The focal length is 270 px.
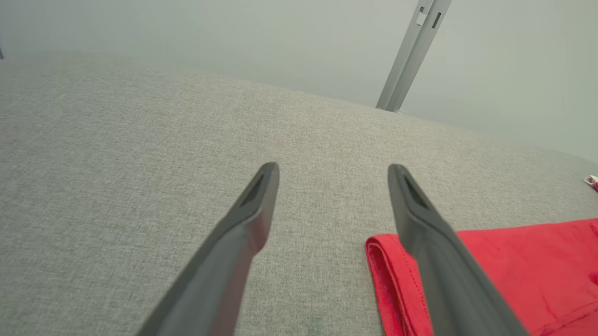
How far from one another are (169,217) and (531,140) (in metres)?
1.018

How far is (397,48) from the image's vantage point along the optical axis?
63.3 centimetres

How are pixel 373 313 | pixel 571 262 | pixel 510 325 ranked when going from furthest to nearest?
pixel 571 262 → pixel 373 313 → pixel 510 325

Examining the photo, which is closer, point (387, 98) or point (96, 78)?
point (96, 78)

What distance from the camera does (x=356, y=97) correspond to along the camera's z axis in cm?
71.4

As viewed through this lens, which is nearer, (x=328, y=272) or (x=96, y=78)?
(x=328, y=272)

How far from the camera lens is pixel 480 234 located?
0.233 metres

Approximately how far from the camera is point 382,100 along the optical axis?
72.4cm

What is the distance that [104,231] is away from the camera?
7.05 inches

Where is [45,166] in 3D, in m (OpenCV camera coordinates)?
(-0.188, -0.001, 0.208)

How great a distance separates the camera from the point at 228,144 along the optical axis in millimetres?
264

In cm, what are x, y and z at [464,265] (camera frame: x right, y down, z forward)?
(4.0, 2.4, 6.2)

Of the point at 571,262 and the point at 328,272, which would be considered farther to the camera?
the point at 571,262

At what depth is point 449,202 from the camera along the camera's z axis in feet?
0.855

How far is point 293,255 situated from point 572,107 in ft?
3.259

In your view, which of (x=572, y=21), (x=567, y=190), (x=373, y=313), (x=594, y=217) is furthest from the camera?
(x=572, y=21)

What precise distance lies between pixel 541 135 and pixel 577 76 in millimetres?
191

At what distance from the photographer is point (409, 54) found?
2.104 feet

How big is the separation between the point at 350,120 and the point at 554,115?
2.602ft

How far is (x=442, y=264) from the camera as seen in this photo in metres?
0.064

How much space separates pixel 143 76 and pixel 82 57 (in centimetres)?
9.9

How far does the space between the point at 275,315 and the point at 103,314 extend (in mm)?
90

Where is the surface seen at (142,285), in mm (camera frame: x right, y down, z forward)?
(-89, 67, 161)
